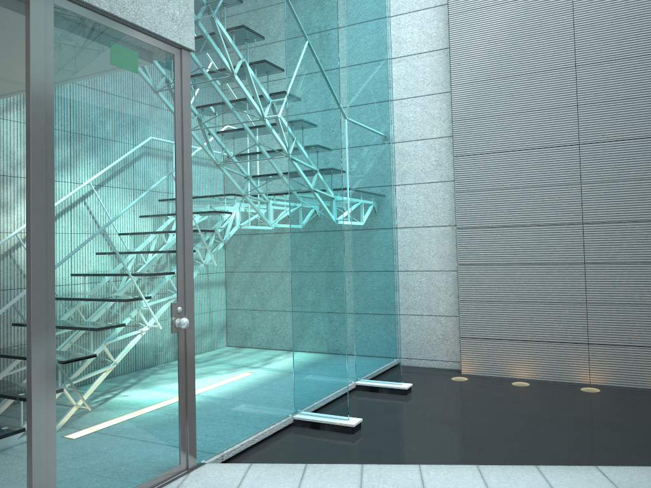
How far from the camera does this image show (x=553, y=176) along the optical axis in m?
4.49

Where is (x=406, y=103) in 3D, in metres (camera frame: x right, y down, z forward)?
(0.76, -1.13, 5.27)

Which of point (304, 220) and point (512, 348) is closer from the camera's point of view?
point (304, 220)

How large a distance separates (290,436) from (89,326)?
1562 millimetres

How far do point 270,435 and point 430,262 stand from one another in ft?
7.81

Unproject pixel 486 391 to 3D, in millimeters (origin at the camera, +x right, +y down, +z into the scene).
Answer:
(1203, 1250, 4224)

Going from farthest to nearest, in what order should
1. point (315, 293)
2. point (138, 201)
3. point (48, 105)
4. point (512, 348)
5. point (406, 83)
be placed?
point (406, 83) > point (512, 348) > point (315, 293) > point (138, 201) > point (48, 105)

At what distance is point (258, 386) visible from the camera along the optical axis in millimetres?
3230

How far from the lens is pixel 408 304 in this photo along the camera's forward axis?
5.22 meters

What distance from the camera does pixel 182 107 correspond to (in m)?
2.76

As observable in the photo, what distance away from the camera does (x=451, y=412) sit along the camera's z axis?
370 centimetres

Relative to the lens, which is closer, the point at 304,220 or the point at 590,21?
the point at 304,220

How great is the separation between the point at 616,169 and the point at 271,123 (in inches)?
106

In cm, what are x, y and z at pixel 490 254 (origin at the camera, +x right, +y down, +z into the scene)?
(138, 25, 471)

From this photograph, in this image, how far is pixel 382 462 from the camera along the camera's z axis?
2.87 meters

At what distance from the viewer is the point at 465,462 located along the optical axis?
112 inches

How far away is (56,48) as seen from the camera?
7.05 ft

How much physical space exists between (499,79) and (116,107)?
337 centimetres

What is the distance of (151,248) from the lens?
2.54 m

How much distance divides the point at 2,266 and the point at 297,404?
2.29 m

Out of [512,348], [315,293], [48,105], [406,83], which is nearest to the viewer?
[48,105]

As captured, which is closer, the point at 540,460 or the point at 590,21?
the point at 540,460

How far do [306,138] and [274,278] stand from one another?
91 cm
